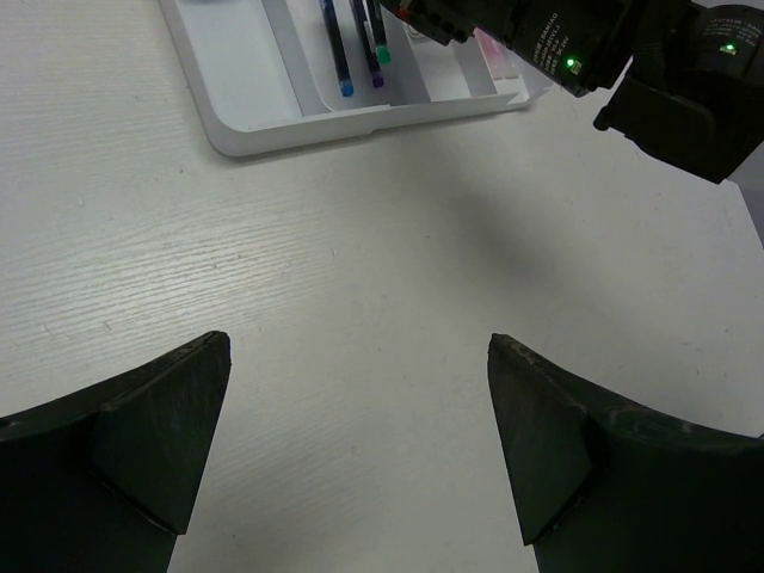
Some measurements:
Is the blue pen at (343,66) leftward or rightward of the gripper? Tell me briefly.

From what I can see, left.

How much further along its pointing direction must the tool tip go to reach the level of the blue pen at (343,66)? Round it. Tell me briefly.

12 in in the pointing direction.

